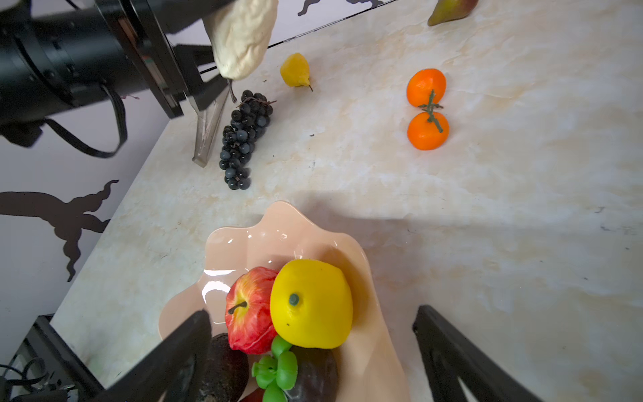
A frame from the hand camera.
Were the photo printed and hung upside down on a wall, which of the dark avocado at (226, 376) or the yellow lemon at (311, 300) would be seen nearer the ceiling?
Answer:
the dark avocado
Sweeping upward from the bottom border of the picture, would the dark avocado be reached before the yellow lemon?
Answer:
yes
